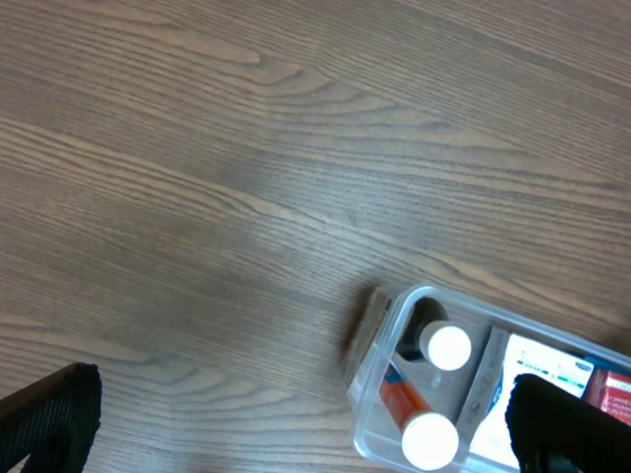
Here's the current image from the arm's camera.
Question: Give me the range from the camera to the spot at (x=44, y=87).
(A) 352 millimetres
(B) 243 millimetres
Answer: (A)

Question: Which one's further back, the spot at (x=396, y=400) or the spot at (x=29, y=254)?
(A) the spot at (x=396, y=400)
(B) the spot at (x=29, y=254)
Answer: (B)

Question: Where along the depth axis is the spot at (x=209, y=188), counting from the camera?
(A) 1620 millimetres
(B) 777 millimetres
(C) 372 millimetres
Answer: (C)

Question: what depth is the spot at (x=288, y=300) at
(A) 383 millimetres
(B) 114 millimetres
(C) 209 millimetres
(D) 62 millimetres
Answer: (A)

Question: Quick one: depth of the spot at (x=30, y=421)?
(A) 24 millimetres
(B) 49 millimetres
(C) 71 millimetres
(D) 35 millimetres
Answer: (C)

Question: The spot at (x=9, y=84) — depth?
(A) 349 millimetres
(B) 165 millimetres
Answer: (A)

